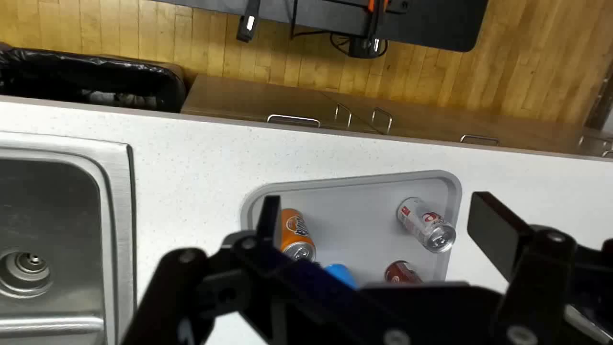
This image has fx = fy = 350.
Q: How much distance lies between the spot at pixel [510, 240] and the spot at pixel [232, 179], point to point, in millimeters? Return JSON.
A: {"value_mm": 480}
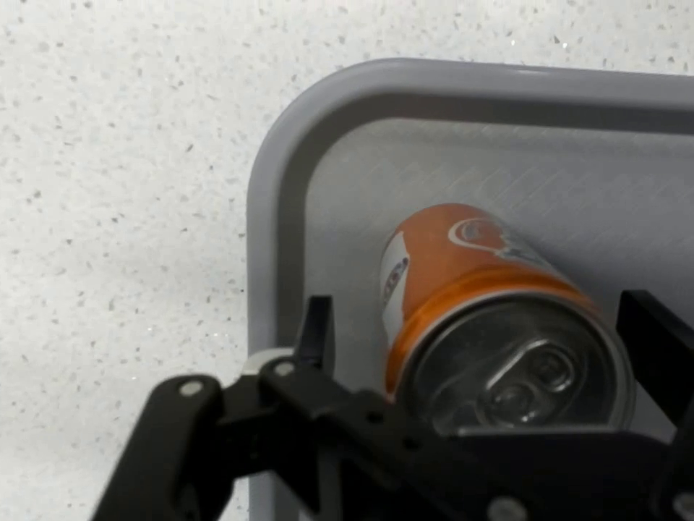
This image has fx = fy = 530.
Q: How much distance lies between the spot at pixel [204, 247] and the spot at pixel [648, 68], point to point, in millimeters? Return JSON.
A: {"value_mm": 188}
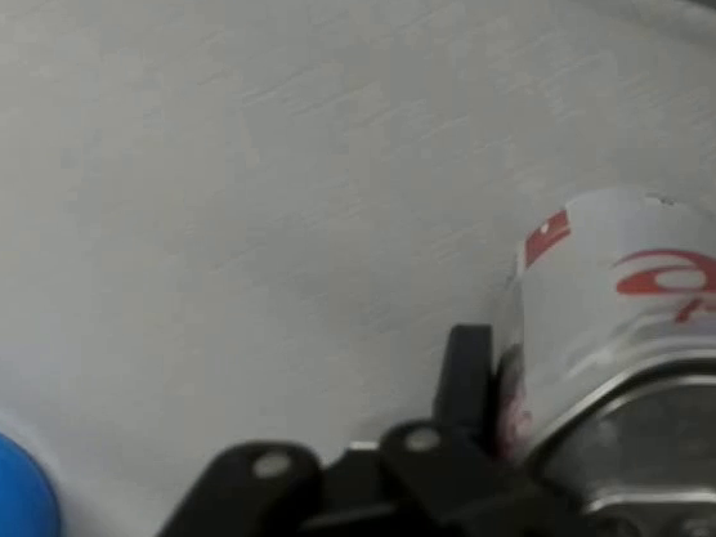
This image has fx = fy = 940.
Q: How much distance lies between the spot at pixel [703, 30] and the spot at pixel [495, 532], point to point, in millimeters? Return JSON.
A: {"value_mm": 147}
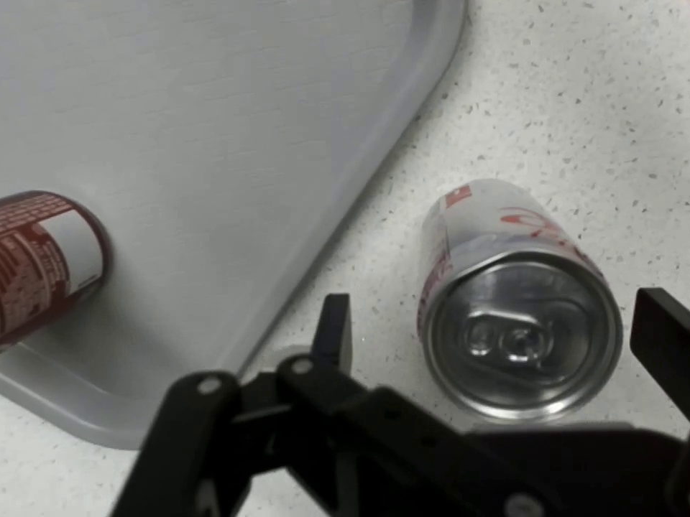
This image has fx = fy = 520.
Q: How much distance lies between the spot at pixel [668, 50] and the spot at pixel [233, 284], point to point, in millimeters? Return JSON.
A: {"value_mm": 218}
